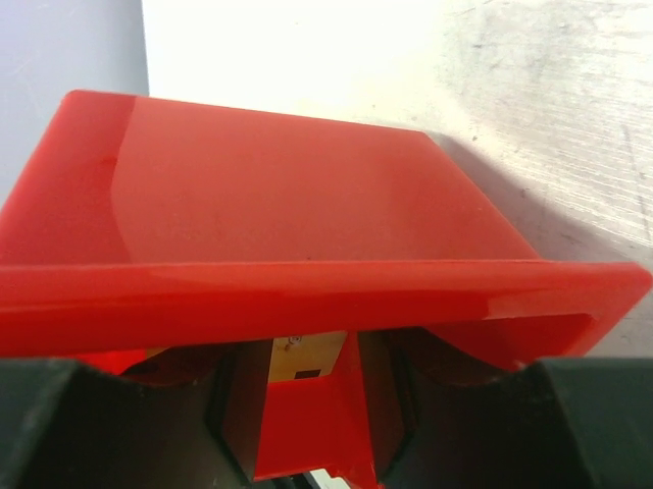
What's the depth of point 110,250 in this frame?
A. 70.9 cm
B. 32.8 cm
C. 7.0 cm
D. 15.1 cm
C
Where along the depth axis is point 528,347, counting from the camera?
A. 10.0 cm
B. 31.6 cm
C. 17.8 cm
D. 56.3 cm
A
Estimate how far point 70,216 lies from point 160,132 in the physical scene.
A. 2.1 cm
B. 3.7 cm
B
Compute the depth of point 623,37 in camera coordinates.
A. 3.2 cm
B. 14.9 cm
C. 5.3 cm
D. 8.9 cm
D
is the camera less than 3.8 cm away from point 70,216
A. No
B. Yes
A
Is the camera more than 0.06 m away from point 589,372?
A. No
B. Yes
A
